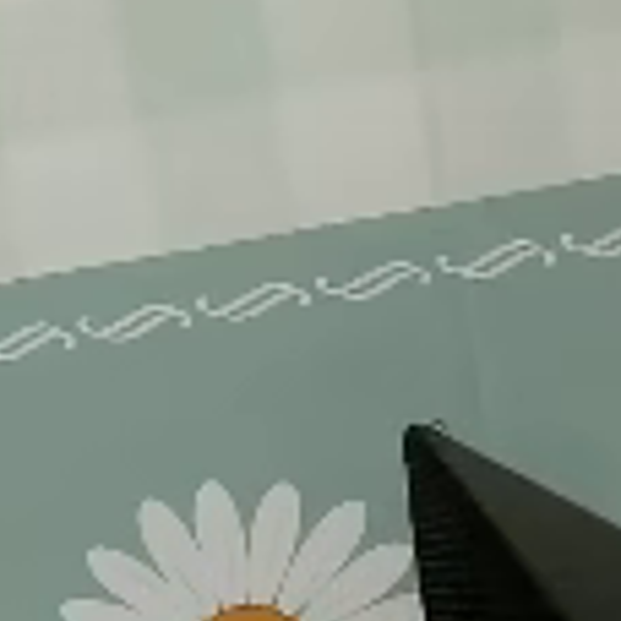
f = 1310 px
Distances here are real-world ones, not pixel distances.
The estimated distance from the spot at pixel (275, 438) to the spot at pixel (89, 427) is 2in.
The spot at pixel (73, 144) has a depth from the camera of 14in.
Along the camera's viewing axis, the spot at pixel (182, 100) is 14in out.
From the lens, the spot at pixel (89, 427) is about 15in away.
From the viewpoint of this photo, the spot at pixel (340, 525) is 16in away.
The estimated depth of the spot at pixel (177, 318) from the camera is 15in.
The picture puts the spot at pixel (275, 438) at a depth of 15in.
